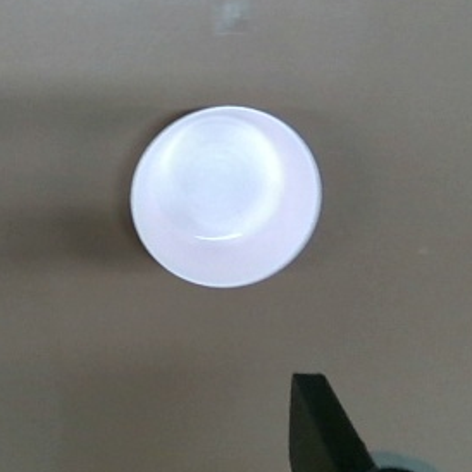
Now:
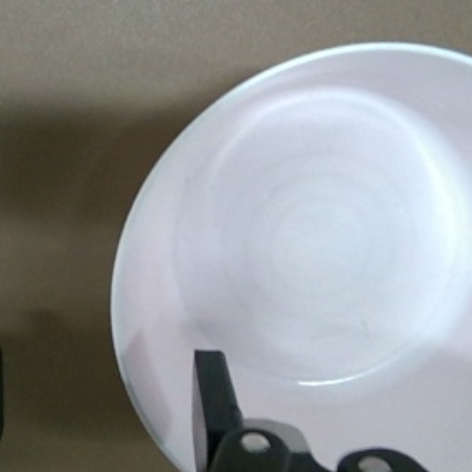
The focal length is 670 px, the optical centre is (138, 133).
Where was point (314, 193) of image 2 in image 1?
[212, 159]
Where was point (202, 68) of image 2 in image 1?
[160, 112]
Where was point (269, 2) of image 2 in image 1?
[185, 84]
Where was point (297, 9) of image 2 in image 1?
[196, 85]
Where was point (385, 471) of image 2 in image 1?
on the gripper
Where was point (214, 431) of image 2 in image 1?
on the gripper
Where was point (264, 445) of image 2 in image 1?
on the gripper
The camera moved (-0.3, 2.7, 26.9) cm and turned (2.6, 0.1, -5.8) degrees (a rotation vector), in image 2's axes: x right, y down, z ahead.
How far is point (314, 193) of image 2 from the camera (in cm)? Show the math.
In image 1: (212, 159)
Lens distortion: small
Without the rotation = (212, 159) rotated by (-2.6, -0.1, 5.8) degrees = (206, 197)
Parallax in x = 206 - 314 = -108 px
Pixels from centre = 206 - 138 = 68 px
Depth = (focal length × move right - pixels from centre × move ahead) / parallax = (670 × (-0.3) - 68 × 26.9) / (-108) = (-201 - 1829.2) / (-108) = -2030.2 / (-108) = 18.8 cm
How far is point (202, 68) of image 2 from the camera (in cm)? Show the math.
In image 1: (160, 112)
Lens distortion: small
Without the rotation = (160, 112) rotated by (-2.6, -0.1, 5.8) degrees = (159, 145)
Parallax in y = 145 - 68 = 77 px
Pixels from centre = 145 - 133 = 12 px
Depth = (focal length × move down - pixels from centre × move ahead) / parallax = (670 × 2.7 - 12 × 26.9) / 77 = (1809 - 322.8) / 77 = 1486.2 / 77 = 19.3 cm
